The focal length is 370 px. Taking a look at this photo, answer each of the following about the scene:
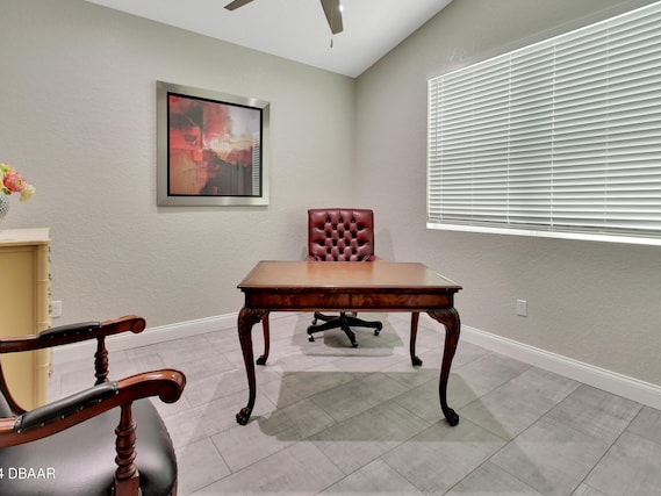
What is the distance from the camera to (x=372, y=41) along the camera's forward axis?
3671 millimetres

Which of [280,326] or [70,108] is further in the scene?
[280,326]

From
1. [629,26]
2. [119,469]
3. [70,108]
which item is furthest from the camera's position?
[70,108]

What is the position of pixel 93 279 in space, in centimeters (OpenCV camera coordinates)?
(-187, 25, 296)

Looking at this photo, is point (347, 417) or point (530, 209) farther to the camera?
point (530, 209)

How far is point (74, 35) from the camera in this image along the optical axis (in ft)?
9.09

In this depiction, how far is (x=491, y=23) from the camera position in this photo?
118 inches

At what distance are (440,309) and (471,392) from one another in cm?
83

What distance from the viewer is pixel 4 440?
2.75 ft

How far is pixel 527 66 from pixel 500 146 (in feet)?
1.98

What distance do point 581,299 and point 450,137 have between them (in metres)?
1.75

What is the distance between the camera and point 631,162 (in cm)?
231

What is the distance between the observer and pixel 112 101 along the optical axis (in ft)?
9.67

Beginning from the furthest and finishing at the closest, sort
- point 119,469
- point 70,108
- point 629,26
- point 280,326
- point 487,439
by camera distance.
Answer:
point 280,326 → point 70,108 → point 629,26 → point 487,439 → point 119,469

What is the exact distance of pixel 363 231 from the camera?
3617mm

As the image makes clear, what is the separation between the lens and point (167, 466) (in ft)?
3.44

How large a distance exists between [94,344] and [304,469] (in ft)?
7.40

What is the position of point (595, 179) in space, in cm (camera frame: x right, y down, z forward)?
(177, -46, 247)

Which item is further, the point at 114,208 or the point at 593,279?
the point at 114,208

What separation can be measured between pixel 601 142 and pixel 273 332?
2.96m

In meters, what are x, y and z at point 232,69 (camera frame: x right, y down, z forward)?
(-0.92, -1.69, 3.53)

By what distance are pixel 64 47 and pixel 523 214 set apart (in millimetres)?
3655

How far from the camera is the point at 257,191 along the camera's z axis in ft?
12.3
